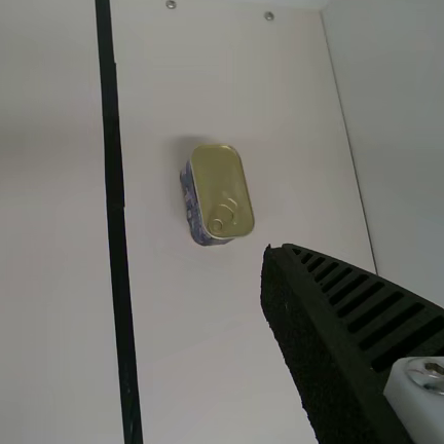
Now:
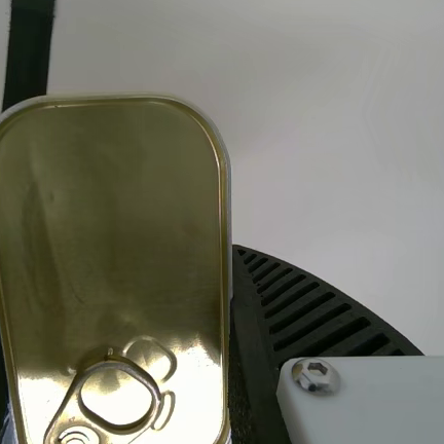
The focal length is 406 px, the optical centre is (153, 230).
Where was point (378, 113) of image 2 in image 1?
[255, 137]
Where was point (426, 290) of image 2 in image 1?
[302, 206]
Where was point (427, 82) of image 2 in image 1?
[270, 123]
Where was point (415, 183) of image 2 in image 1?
[280, 162]
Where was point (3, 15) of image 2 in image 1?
[101, 120]
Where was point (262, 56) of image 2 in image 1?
[202, 122]
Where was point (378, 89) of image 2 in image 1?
[252, 128]
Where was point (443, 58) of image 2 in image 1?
[273, 114]
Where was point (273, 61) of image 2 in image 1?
[207, 123]
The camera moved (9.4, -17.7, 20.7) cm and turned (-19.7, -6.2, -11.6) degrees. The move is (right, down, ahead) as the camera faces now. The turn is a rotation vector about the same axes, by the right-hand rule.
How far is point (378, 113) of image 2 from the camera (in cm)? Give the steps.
In image 1: (255, 137)
Lens distortion: small
Without the rotation = (255, 137) rotated by (19.7, 6.2, 11.6) degrees = (359, -2)
Disparity in y = -2 - 113 = -115 px
Pixels from centre = -2 - 230 = -232 px
Depth = (focal length * move down - pixels from centre * move ahead) / disparity = (406 * (-17.7) - (-232) * 20.7) / (-115) = (-7186.2 - (-4802.4)) / (-115) = -2383.8 / (-115) = 20.7 cm
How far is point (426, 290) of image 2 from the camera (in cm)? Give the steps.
In image 1: (302, 206)
Lens distortion: small
Without the rotation = (302, 206) rotated by (19.7, 6.2, 11.6) degrees = (385, 94)
Disparity in y = 94 - 290 = -196 px
Pixels from centre = 94 - 230 = -136 px
Depth = (focal length * move down - pixels from centre * move ahead) / disparity = (406 * (-17.7) - (-136) * 20.7) / (-196) = (-7186.2 - (-2815.2)) / (-196) = -4371 / (-196) = 22.3 cm
